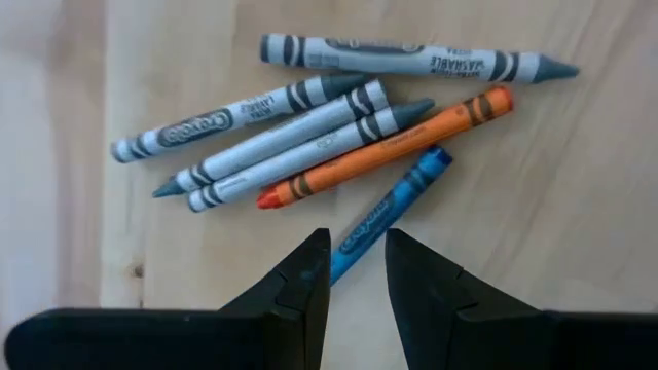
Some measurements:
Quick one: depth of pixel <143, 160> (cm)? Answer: It's about 12.3 centimeters away.
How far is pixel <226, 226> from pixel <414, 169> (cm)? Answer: They're about 7.3 centimeters apart.
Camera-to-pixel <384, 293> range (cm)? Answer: About 12.9 centimeters.
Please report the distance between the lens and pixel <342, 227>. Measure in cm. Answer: Estimated at 12.2 centimeters.
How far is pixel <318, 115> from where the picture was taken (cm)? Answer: Roughly 10.6 centimeters.
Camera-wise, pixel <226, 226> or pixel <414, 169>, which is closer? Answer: Looks like pixel <414, 169>.
